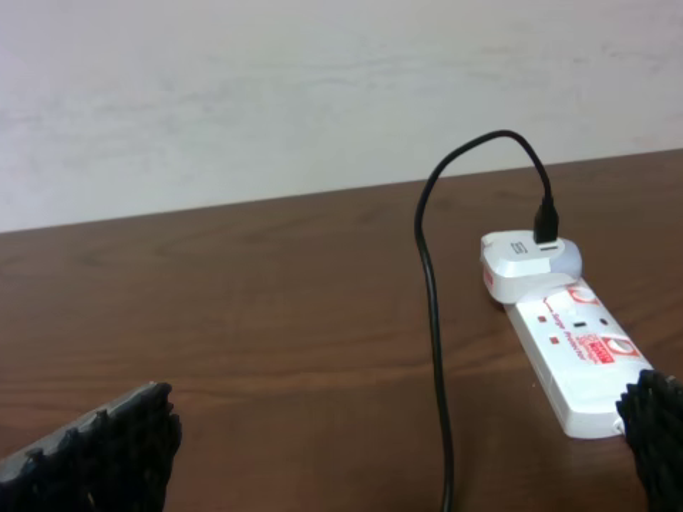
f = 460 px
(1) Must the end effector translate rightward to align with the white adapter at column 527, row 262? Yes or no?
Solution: Yes
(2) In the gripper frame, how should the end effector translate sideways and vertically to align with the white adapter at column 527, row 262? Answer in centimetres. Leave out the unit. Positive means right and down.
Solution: 9.7, 6.9
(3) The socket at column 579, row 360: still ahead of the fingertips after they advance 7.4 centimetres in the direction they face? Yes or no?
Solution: Yes
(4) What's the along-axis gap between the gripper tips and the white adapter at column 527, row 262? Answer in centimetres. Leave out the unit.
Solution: 22.2
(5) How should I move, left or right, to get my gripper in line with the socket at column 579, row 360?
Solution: right
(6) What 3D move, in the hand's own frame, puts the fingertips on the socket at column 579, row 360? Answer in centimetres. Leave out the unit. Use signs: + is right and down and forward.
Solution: 11.7, 10.6, 15.9
